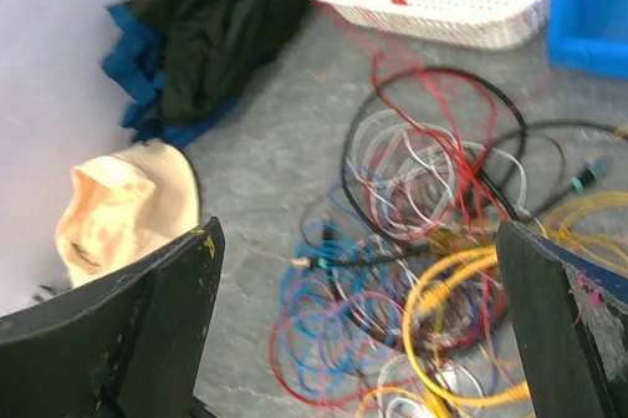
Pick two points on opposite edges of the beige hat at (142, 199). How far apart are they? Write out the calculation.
Physical span ≈ 21.6 cm
Edges: (57, 234), (194, 178)
Span in pixels = √((194 − 57)² + (234 − 178)²) = 148 px
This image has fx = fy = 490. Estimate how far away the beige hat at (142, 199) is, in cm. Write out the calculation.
Depth = focal length × physical span ÷ span in pixels = 490 × 21.6 ÷ 148 = 71.5 cm
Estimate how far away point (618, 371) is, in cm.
8.0
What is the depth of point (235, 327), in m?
0.57
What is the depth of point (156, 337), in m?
0.10
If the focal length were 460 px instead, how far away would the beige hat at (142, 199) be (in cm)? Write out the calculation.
Depth = focal length × physical span ÷ span in pixels = 460 × 21.6 ÷ 148 = 67.1 cm
